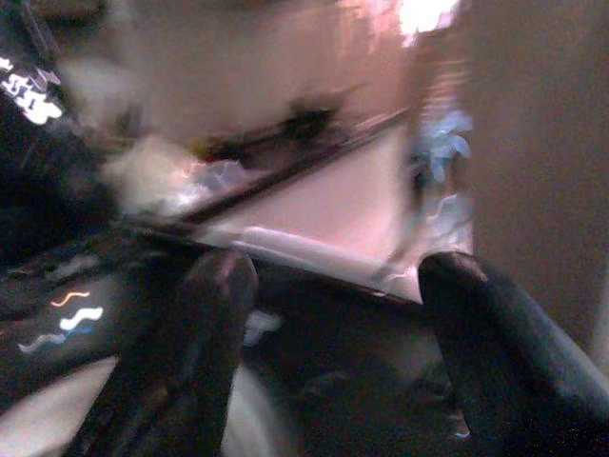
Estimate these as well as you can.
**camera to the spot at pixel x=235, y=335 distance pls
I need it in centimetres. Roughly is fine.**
8 cm

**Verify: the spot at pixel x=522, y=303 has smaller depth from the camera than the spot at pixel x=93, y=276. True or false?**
True

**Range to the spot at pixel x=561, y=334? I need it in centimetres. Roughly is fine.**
6 cm

